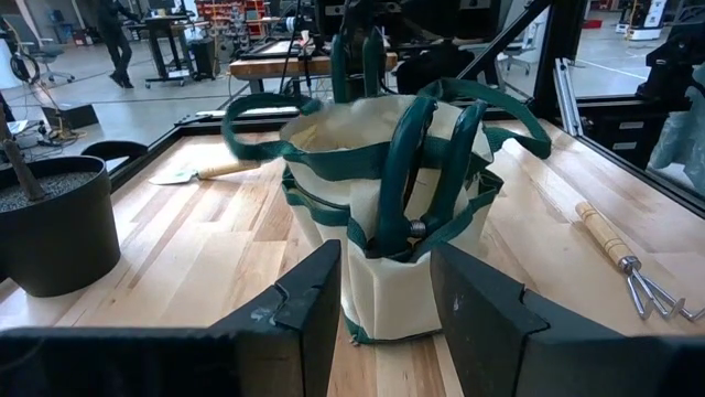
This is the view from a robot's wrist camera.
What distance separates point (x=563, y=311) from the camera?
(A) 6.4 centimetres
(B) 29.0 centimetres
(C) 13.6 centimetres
A
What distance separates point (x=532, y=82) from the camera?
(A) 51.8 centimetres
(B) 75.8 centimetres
B
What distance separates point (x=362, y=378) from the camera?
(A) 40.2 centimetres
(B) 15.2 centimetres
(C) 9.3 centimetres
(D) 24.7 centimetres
D
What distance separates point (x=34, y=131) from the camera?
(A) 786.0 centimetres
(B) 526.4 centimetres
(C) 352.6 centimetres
C
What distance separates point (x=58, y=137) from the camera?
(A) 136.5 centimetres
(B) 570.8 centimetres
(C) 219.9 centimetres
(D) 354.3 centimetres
D
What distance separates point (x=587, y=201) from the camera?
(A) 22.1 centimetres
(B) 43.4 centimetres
B
